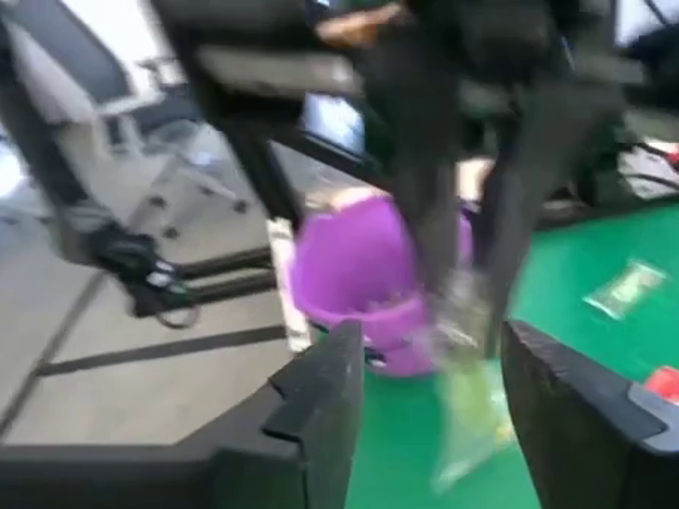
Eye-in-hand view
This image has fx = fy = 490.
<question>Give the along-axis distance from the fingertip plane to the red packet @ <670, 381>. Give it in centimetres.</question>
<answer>Approximately 24.0 cm.</answer>
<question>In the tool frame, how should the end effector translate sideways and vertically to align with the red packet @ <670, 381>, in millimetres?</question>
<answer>Right by 213 mm, down by 171 mm.</answer>
